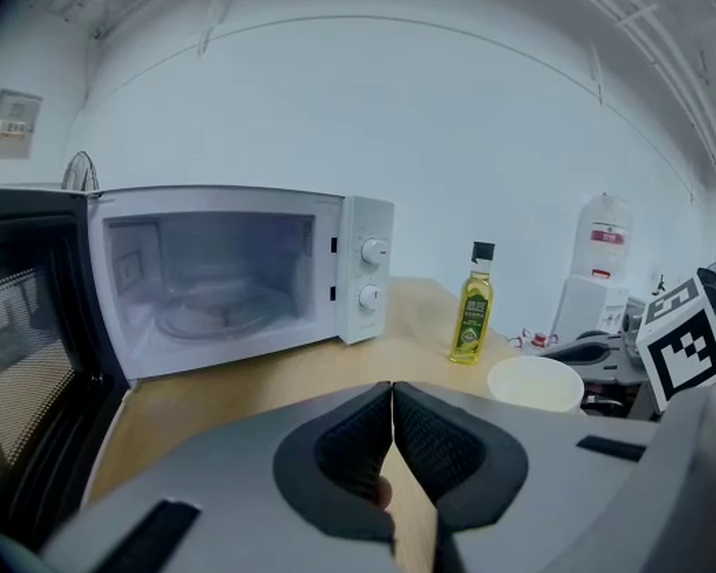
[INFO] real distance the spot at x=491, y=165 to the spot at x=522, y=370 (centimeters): 102.2
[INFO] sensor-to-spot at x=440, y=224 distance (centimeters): 86.9
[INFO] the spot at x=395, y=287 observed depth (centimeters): 74.0
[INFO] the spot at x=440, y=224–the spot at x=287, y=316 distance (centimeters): 78.6
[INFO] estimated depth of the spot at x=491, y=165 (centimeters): 77.3
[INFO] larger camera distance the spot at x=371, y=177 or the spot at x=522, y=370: spot at x=371, y=177
